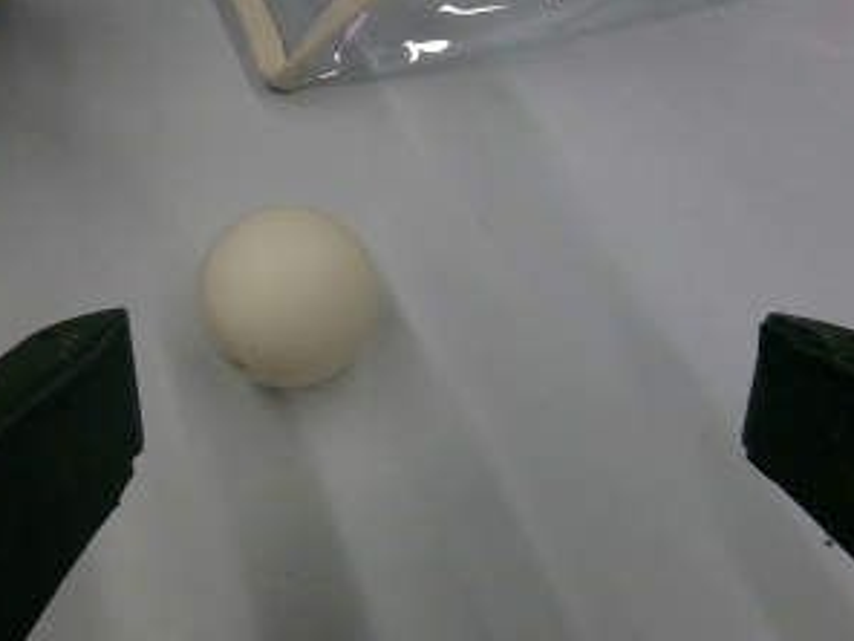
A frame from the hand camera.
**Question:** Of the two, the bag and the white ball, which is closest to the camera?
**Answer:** the white ball

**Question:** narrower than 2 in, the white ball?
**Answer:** yep

